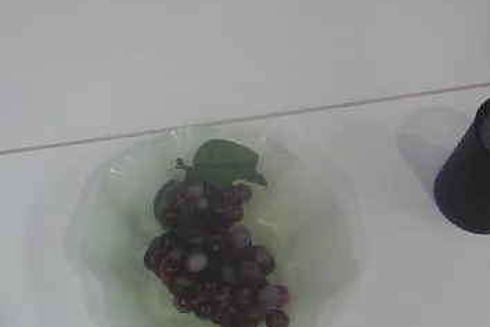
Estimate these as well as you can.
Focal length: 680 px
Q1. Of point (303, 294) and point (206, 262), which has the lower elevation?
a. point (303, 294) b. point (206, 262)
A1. a. point (303, 294)

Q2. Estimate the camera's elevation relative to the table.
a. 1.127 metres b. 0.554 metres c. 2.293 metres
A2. b. 0.554 metres

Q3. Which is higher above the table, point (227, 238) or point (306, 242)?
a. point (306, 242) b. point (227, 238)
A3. b. point (227, 238)

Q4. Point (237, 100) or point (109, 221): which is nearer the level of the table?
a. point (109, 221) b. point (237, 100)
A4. b. point (237, 100)

